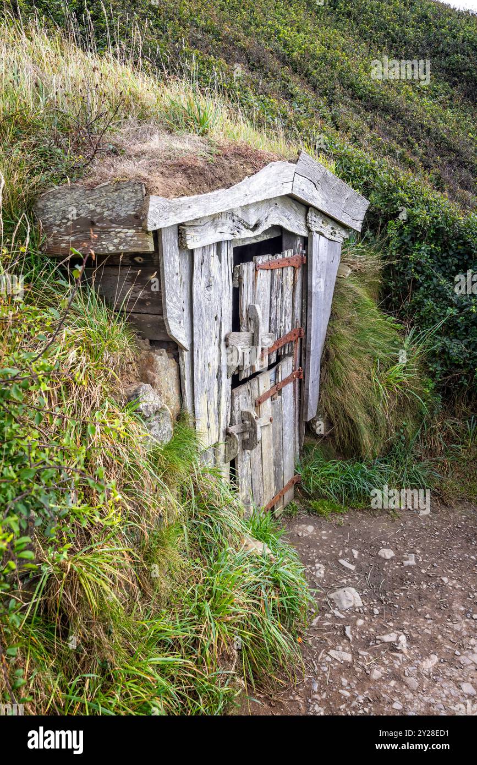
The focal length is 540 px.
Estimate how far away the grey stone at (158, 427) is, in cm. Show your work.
Edge pixels: (164, 405), (164, 444)
Actual span ≈ 24.5 cm
Apparent span = 444 - 405 = 39 px
Depth = focal length × actual span / apparent span = 540 × 24.5 / 39 = 339.2 cm
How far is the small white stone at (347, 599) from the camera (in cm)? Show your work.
Edge pixels: (335, 606), (359, 594)
Actual span ≈ 22.2 cm
Apparent span = √((359 - 335)² + (606 - 594)²) = 27 px
Depth = focal length × actual span / apparent span = 540 × 22.2 / 27 = 444.0 cm
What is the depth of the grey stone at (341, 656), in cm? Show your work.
Edge pixels: (328, 653), (352, 659)
Actual span ≈ 18.2 cm
Apparent span = √((352 - 328)² + (659 - 653)²) = 25 px
Depth = focal length × actual span / apparent span = 540 × 18.2 / 25 = 393.1 cm
